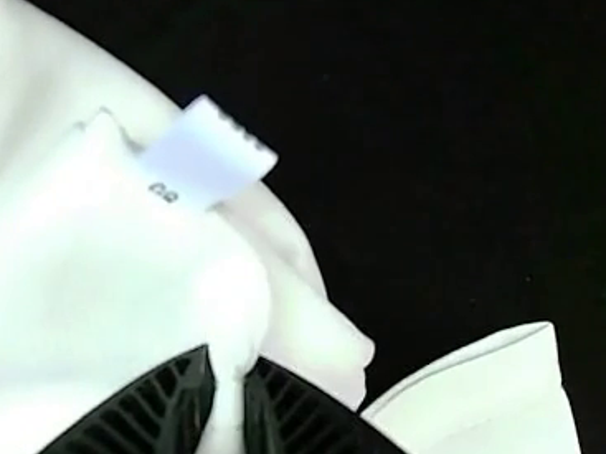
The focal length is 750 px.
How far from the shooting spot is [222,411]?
131mm

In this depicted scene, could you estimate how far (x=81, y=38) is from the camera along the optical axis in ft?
0.511

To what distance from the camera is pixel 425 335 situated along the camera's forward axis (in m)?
0.196

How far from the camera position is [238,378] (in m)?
0.136

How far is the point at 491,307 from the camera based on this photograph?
19.3 cm

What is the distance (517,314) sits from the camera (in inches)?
7.65

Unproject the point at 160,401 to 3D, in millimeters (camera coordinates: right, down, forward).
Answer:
(-22, 27, 114)

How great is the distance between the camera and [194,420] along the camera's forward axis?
0.390ft

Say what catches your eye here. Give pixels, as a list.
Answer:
- crumpled white shirt (15,311)

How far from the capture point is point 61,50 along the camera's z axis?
0.154 metres
